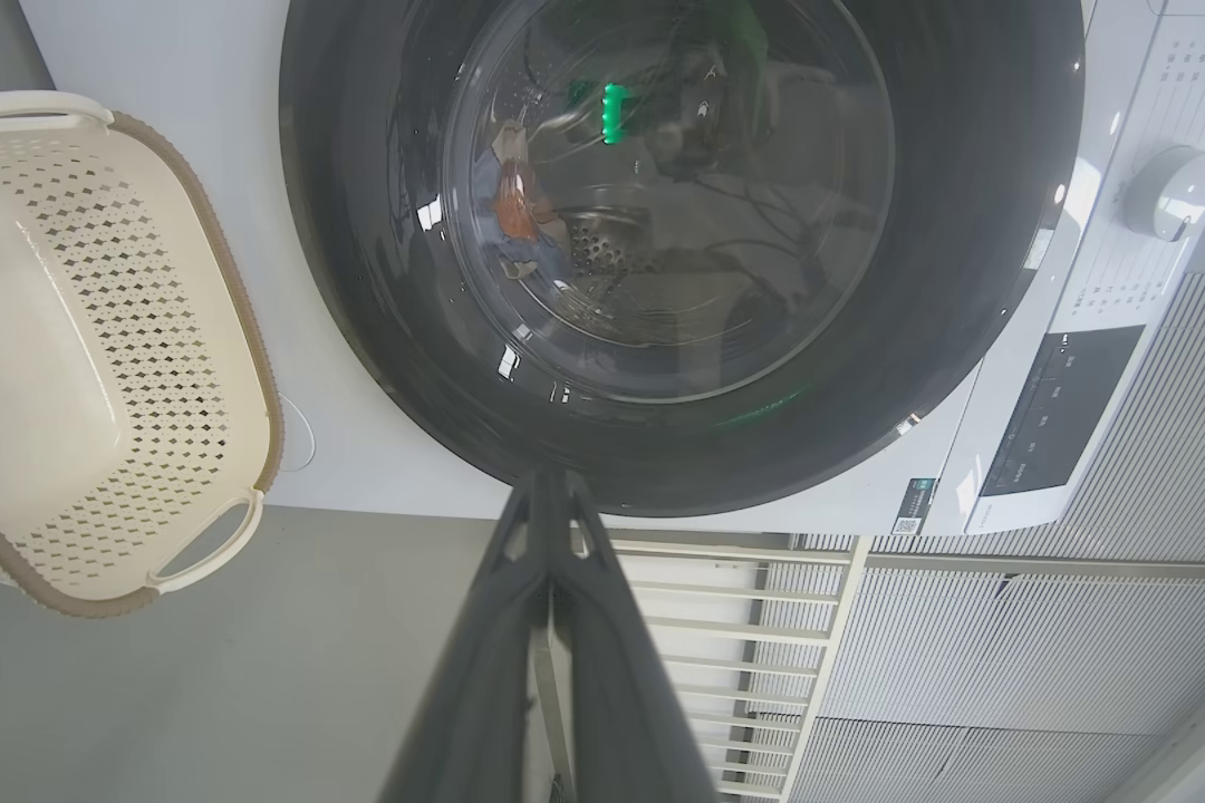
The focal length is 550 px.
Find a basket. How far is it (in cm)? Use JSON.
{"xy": [66, 416], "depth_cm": 42.6}
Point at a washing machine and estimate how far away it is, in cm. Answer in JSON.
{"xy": [730, 252], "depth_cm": 38.8}
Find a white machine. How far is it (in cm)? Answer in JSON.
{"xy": [979, 472], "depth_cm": 43.5}
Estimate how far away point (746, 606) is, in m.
0.627
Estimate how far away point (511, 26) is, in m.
0.343
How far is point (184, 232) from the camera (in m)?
0.402
